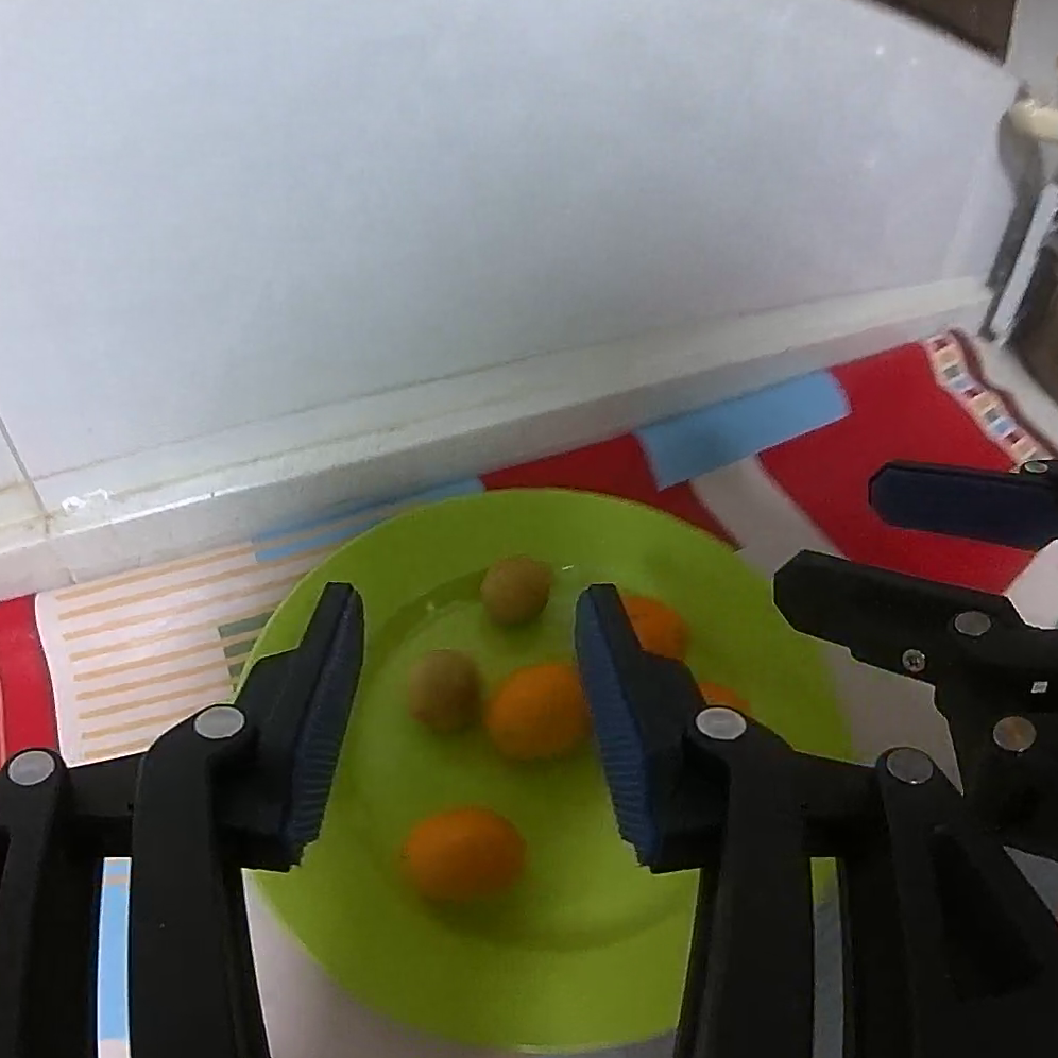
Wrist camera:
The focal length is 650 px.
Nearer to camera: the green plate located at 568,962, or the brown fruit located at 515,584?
the green plate
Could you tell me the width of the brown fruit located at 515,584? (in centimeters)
3 centimeters
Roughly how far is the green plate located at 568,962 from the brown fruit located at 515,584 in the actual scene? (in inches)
5 inches
